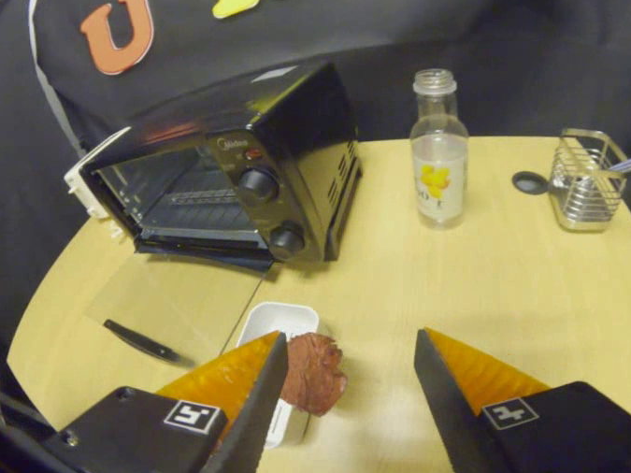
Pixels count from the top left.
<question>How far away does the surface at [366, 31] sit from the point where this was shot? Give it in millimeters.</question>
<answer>The camera is 427mm from the surface at [366, 31].</answer>
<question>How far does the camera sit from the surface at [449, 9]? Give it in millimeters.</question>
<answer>Roughly 342mm.</answer>
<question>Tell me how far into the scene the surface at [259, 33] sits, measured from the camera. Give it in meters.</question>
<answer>Looks like 0.477m.</answer>
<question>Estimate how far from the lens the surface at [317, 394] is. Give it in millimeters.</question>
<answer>152mm or so.</answer>
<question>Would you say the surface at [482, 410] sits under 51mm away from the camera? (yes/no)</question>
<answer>no</answer>
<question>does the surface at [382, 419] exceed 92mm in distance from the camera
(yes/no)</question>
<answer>yes</answer>
